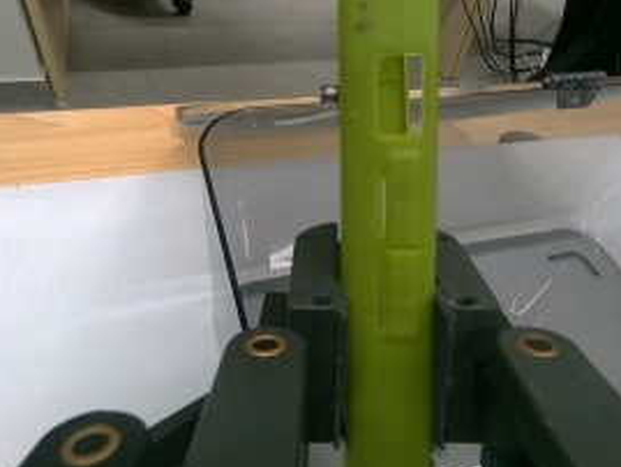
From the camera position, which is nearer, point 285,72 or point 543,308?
point 543,308

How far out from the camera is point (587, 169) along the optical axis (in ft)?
0.878

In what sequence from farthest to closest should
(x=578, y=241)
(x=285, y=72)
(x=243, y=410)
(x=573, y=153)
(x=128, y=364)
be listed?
1. (x=285, y=72)
2. (x=578, y=241)
3. (x=573, y=153)
4. (x=128, y=364)
5. (x=243, y=410)

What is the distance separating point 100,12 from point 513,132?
180.4cm

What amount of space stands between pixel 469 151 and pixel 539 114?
34 millimetres

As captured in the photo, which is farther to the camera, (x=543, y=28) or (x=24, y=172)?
(x=543, y=28)

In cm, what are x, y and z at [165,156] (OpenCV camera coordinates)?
(-9.4, -5.0, 32.7)

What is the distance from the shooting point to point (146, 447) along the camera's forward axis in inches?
2.37

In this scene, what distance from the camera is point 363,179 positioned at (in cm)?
8.2

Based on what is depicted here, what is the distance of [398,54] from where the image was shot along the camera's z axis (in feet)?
0.260

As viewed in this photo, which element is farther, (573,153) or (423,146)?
(573,153)

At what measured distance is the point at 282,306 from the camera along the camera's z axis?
91mm

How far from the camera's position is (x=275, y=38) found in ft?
5.579

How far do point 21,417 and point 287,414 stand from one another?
17.8 cm

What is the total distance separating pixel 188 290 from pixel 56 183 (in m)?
0.104

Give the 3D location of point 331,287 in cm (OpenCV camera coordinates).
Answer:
(0.4, 0.9, 8.6)

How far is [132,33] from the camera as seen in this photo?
1.624 meters

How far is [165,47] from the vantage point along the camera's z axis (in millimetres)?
1582

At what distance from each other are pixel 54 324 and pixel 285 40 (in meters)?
1.624

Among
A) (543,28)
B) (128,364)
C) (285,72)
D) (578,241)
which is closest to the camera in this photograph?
(128,364)

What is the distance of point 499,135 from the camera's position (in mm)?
226

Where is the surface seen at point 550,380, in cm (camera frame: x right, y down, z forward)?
(3.1, 1.9, 6.4)

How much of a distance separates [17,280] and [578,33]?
57.18 inches
